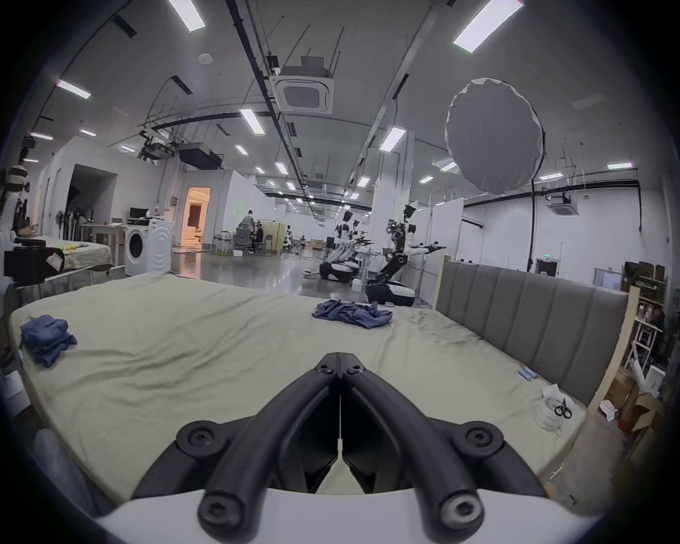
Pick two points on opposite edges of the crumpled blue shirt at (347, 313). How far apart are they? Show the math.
Real size ≈ 34.9 cm
Edge pixels: (315, 309), (391, 319)
Size in the image = √((391 − 315)² + (319 − 309)²) = 77 px
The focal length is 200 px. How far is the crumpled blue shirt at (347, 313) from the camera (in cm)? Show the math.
Depth = focal length × real size / size in the image = 200 × 34.9 / 77 = 90.6 cm
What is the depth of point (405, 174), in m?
6.022
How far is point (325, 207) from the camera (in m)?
7.394
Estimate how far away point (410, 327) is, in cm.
86.5
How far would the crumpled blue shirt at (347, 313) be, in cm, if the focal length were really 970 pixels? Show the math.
Depth = focal length × real size / size in the image = 970 × 34.9 / 77 = 439.6 cm
